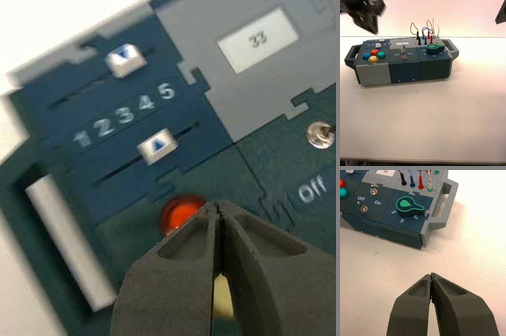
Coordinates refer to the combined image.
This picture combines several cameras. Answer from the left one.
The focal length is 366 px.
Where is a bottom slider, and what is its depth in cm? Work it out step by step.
Pixel: (159, 144)
Edge pixels: (143, 156), (173, 136)
Span in the image = sqrt((173 - 143)**2 + (156 - 136)**2) = 36 px
True span ~ 2.2 cm
Distance from the camera = focal length * true span / span in the image = 366 * 2.2 / 36 = 22.4 cm
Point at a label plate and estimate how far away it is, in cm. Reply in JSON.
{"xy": [257, 38], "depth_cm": 23.7}
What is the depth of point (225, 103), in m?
0.23
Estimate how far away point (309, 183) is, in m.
0.23
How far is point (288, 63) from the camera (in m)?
0.23
